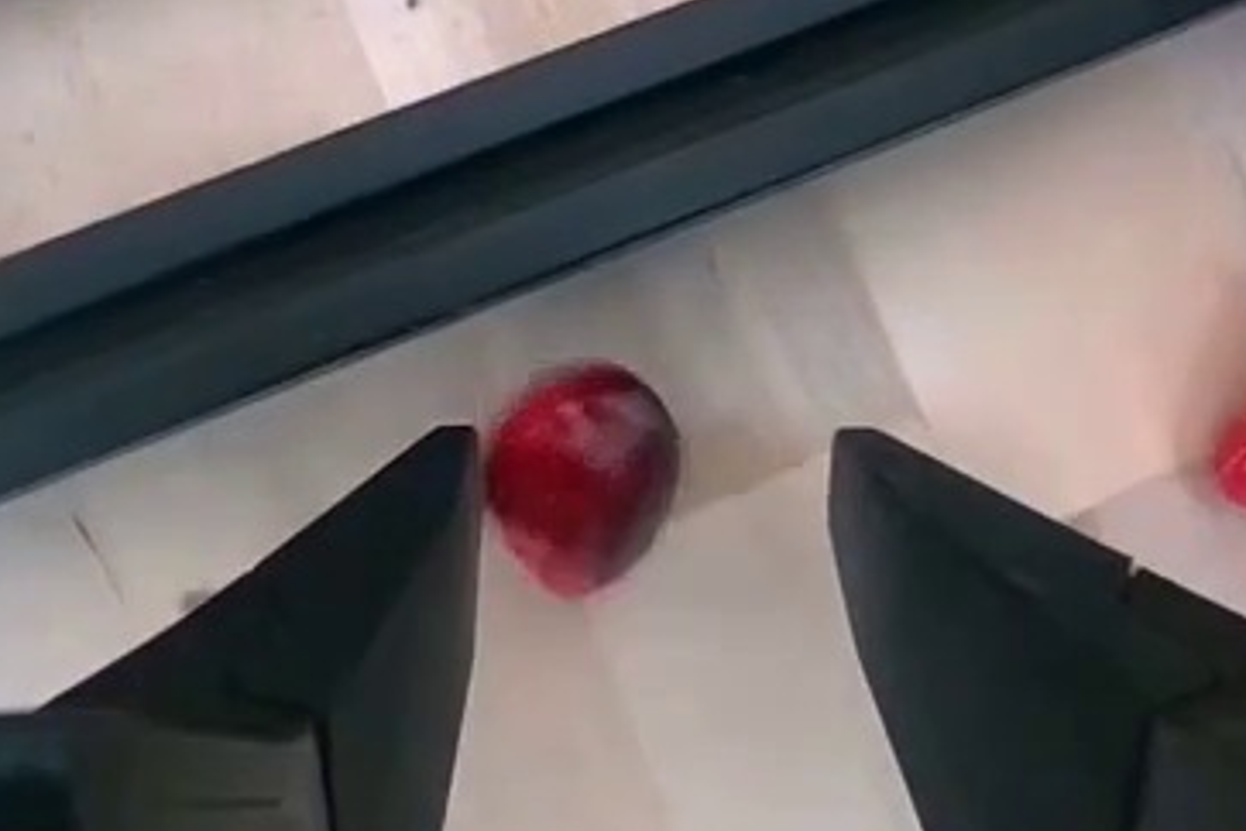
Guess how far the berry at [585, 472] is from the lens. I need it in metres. 0.111 m
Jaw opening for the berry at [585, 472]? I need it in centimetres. 2.2 cm
